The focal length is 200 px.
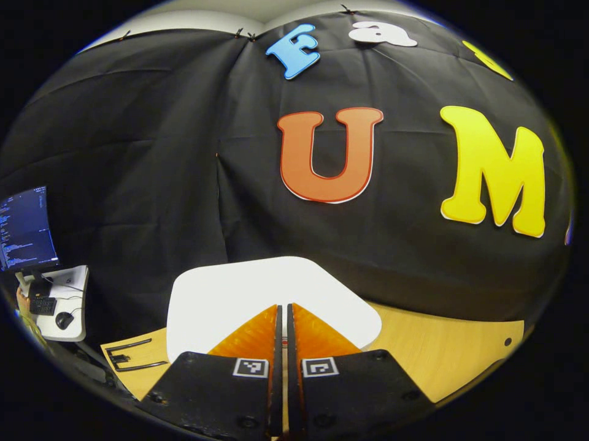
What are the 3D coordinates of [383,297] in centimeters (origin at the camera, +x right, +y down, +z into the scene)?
(25.6, 24.6, 47.8)

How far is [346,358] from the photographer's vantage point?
0.204 ft

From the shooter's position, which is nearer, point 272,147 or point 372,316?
point 372,316

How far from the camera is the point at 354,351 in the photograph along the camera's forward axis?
2.90 inches

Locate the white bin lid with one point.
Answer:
[221, 300]

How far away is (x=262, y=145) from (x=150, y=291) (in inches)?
32.40

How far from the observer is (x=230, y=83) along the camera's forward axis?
574mm

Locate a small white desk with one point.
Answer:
(62,303)

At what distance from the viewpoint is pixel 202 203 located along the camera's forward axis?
67.9 cm

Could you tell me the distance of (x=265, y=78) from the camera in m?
0.519

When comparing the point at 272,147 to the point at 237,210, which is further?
the point at 237,210

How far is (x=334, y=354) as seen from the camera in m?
0.074

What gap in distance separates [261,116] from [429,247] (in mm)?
646

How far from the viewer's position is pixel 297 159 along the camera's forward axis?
0.520m

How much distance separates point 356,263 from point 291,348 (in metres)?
0.443

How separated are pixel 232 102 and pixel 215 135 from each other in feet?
0.538

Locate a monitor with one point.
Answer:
[22,228]

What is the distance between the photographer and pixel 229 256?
749 mm

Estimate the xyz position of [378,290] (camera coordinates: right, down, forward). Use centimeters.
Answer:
(23.6, 21.7, 47.7)

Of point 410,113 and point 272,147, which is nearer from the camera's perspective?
point 410,113
